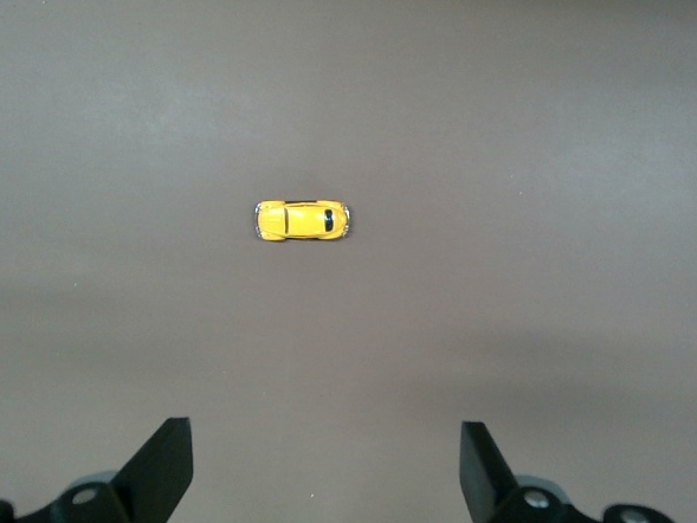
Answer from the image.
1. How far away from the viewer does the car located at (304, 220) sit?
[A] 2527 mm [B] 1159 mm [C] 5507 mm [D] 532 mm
[D]
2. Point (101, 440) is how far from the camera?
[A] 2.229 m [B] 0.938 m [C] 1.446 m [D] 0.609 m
[D]
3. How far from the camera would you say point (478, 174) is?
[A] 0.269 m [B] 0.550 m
[B]
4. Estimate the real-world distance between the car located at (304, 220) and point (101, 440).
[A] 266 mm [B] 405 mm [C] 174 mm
[B]
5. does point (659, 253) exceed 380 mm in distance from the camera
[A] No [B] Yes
[B]
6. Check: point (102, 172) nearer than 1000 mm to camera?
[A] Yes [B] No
[A]
